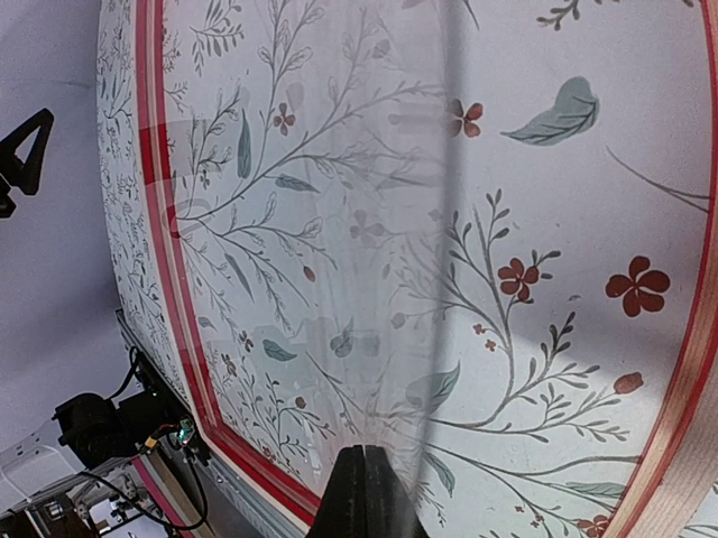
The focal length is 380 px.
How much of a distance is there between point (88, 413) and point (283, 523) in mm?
262

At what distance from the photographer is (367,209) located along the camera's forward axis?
13.6 centimetres

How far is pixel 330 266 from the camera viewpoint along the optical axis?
0.158 m

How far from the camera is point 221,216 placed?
0.691ft

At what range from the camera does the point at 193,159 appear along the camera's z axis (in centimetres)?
21.9

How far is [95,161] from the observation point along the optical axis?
45.2 centimetres

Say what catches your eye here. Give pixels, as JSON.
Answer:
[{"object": "clear sheet", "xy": [337, 281]}]

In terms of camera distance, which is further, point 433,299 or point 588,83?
point 433,299

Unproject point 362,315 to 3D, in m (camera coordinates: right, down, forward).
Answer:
(0.001, 0.019, 0.153)

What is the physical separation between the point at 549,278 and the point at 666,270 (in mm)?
34

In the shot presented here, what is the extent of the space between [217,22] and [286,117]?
0.282ft

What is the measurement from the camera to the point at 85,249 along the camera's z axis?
18.88 inches

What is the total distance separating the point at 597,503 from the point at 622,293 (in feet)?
0.264

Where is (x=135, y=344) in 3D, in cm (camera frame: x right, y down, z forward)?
(-34.5, 11.8, 50.6)

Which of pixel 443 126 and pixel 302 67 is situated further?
pixel 302 67

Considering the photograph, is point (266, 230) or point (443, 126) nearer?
point (443, 126)

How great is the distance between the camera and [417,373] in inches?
5.57

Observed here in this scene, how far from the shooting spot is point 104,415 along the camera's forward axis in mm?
361
